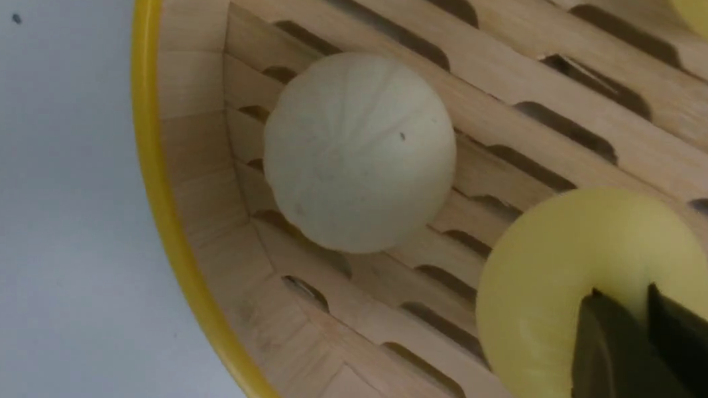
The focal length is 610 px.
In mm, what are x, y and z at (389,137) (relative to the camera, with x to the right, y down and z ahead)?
(8, -15, 143)

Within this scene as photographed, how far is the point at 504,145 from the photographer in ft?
0.555

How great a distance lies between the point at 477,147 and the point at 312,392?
8.6cm

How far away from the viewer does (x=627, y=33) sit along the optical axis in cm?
15.3

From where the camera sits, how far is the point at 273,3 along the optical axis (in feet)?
0.589

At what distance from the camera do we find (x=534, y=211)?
0.415 ft

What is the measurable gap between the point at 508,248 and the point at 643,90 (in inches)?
2.55

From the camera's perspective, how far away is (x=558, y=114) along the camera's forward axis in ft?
0.537

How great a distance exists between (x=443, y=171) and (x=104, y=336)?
0.202m

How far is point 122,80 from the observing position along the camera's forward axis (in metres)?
0.255

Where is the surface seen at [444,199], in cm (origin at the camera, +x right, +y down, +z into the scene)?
(2.4, 0.0, 16.0)

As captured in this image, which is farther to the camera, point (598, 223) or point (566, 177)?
point (566, 177)

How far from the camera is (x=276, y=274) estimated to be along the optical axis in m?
0.199

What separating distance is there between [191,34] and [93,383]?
0.649 feet

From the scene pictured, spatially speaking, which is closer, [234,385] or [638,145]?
[638,145]

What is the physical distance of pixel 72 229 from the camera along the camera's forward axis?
0.281 meters

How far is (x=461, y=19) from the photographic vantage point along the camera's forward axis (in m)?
0.168

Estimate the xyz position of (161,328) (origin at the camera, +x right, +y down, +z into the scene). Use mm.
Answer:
(-84, 57, 271)

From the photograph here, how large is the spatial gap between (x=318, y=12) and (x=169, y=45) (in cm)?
4.3

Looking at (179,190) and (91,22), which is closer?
(179,190)

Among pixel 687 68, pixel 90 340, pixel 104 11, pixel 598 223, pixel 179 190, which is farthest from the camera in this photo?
pixel 90 340

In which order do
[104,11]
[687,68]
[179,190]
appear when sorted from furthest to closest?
[104,11] → [179,190] → [687,68]

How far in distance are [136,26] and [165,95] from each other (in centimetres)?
1.9
